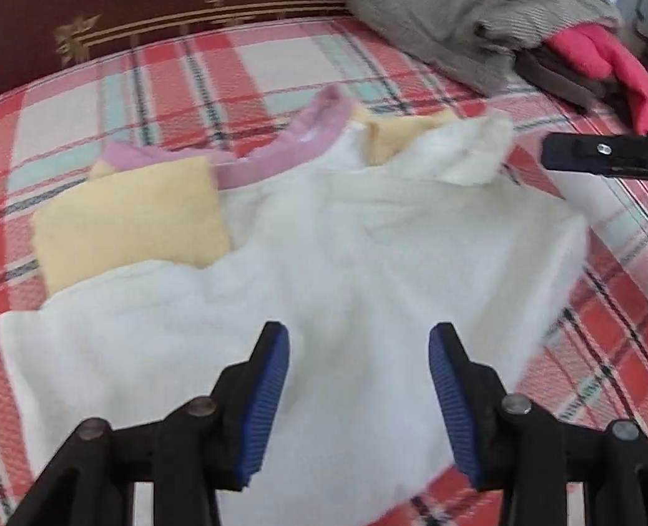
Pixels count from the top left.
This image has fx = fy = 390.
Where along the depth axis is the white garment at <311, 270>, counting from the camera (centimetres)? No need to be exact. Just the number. 19
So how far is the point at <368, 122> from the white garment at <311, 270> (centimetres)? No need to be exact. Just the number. 11
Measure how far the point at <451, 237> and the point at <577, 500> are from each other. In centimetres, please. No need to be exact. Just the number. 17
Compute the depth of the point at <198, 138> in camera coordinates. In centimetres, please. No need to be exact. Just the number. 24
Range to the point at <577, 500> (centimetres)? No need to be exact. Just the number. 15
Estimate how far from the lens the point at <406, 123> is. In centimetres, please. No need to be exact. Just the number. 23
